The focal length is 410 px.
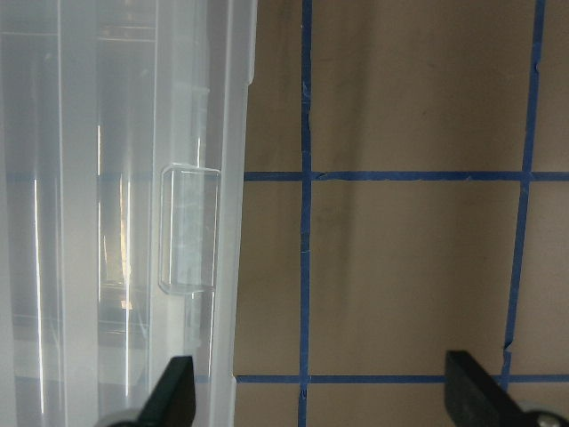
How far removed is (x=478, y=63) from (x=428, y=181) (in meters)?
0.13

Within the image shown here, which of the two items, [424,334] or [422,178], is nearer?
[422,178]

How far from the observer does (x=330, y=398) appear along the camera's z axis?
49.2 centimetres

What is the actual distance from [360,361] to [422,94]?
1.007ft

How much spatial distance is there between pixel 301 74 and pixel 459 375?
0.36m

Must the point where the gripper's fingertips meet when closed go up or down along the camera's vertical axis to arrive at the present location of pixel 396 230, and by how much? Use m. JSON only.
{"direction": "up", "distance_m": 0.039}

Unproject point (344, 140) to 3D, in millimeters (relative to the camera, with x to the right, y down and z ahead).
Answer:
(62, -78, 439)

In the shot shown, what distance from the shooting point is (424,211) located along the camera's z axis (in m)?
0.45

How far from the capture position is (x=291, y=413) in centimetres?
49.5

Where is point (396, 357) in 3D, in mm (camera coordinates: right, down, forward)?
(129, 168, 483)

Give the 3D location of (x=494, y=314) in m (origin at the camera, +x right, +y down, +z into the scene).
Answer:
(0.239, 0.116, 0.474)

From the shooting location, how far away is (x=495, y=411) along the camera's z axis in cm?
11.0

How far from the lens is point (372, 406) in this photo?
0.49 m

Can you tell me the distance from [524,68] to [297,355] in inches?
15.63

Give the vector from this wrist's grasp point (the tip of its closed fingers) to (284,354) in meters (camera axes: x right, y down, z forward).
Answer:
(-0.013, 0.106, 0.322)

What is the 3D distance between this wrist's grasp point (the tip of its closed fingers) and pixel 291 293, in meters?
0.31

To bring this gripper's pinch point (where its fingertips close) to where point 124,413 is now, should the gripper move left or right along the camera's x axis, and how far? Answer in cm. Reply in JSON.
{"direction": "left", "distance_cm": 18.3}

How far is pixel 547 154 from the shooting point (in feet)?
1.45

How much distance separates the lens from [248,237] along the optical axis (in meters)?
0.46

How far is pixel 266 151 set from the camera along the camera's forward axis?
0.44 metres

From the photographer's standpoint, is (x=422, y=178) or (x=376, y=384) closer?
(x=422, y=178)

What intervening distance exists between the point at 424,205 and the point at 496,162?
8.9 centimetres

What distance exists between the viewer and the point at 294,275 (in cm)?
46.5

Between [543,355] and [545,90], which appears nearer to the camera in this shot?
[545,90]

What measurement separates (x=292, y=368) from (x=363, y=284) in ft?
0.43
